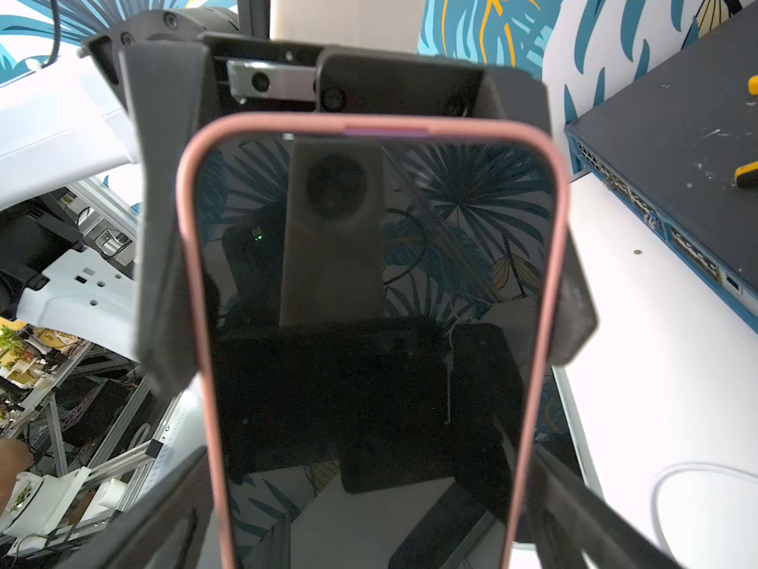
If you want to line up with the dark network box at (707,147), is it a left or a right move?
right

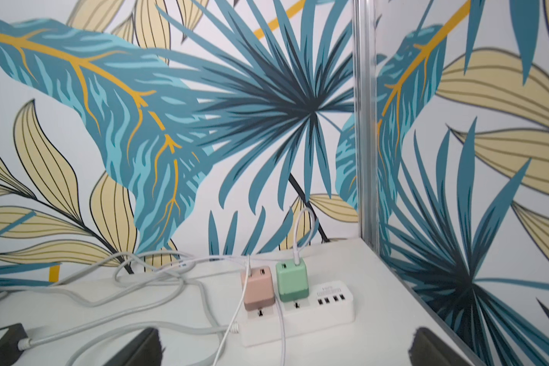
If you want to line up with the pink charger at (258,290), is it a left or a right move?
left

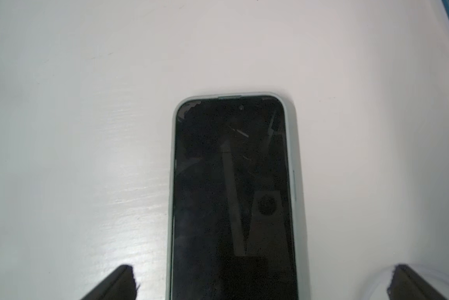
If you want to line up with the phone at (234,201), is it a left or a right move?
left

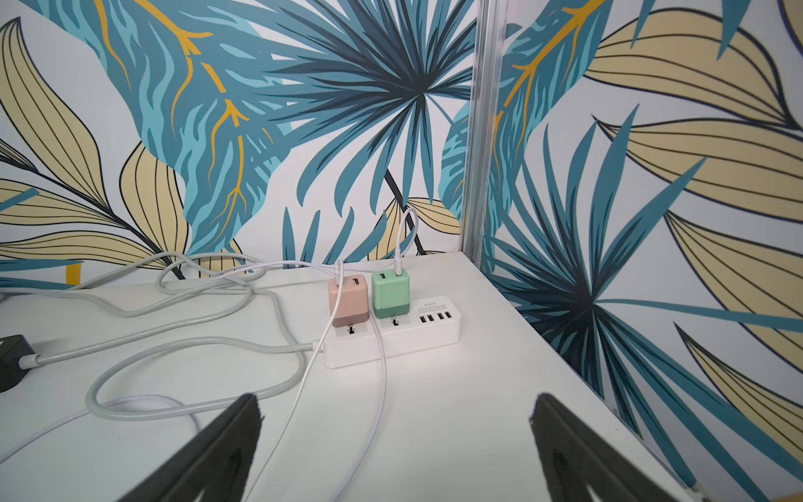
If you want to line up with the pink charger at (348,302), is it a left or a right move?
left

